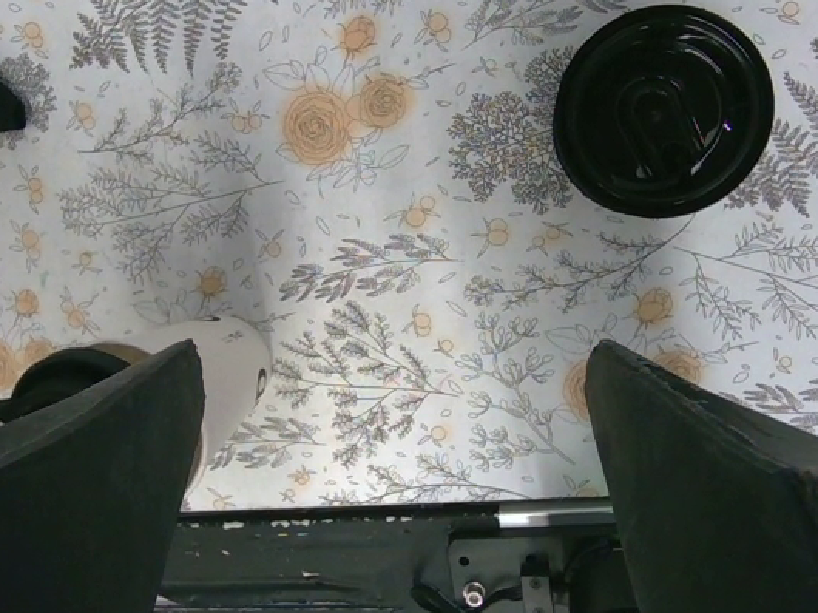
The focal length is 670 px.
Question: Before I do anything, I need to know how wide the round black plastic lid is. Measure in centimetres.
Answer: approximately 8.9 cm

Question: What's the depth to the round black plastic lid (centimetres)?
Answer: approximately 29.3 cm

